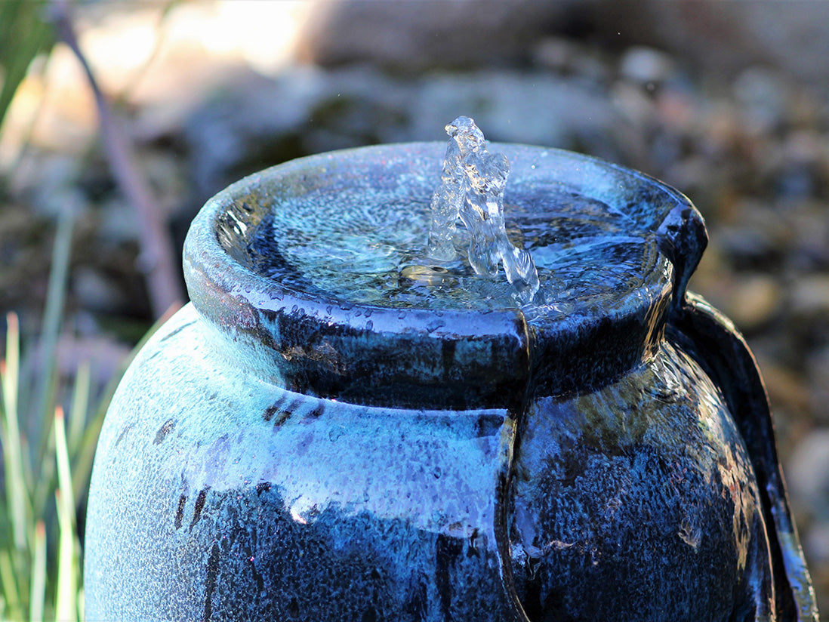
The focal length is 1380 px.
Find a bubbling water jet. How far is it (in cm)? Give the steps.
Location: (477, 210)
Endpoints: (449, 124), (522, 302)
Apparent span = sqrt((522 - 449)^2 + (302 - 124)^2) = 192 px
True span ≈ 9.6 cm
Distance = focal length * true span / apparent span = 1380 * 9.6 / 192 = 69.0 cm
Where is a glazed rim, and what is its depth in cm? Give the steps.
Location: (420, 334)
Endpoints: (188, 287), (669, 300)
Apparent span = sqrt((669 - 188)^2 + (300 - 287)^2) = 481 px
True span ≈ 21.8 cm
Distance = focal length * true span / apparent span = 1380 * 21.8 / 481 = 62.5 cm
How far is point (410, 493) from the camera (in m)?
0.607
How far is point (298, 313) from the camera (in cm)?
61.7
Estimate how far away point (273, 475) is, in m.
0.617
